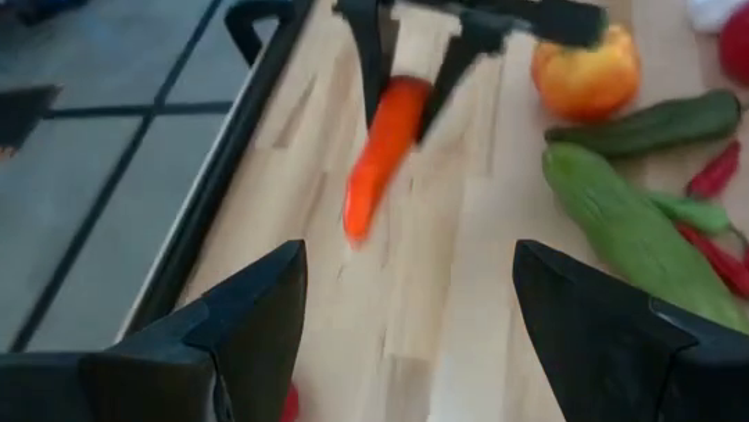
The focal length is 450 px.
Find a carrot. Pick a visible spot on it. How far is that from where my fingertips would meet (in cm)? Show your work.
Where the fingertips would meet: at (411, 263), depth ≈ 11.0 cm
Carrot: at (379, 152), depth ≈ 24.1 cm
Ahead = object depth - fingertip depth = 24.1 - 11.0 = 13.1 cm
Right of the fingertips ≈ -0.5 cm
Down from the fingertips ≈ -3.7 cm
Total distance = √(ahead² + right² + down²) = √(13.1² + (-0.5)² + (-3.7)²) = 13.6 cm
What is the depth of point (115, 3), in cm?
290.7
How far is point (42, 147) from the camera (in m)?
2.206
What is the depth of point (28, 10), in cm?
308.6
